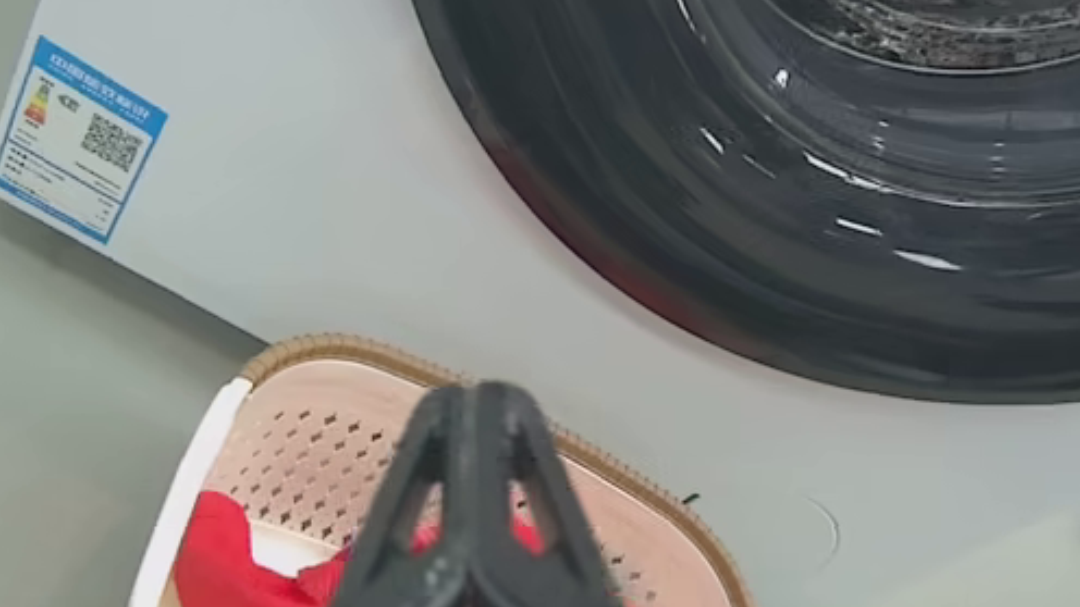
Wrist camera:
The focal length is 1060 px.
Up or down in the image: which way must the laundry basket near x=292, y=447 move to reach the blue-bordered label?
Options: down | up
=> up
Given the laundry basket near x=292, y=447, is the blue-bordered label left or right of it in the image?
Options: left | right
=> left
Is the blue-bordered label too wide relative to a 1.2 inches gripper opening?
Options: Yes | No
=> Yes
